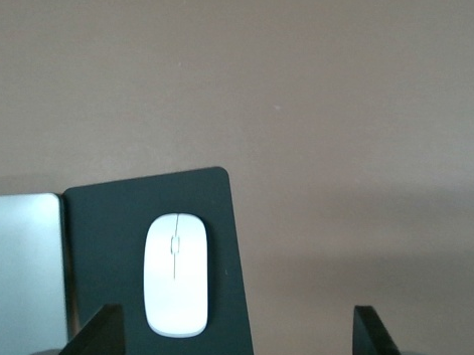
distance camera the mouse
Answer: 35.4cm
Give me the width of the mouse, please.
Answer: 5.7cm
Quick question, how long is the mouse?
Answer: 11.4cm
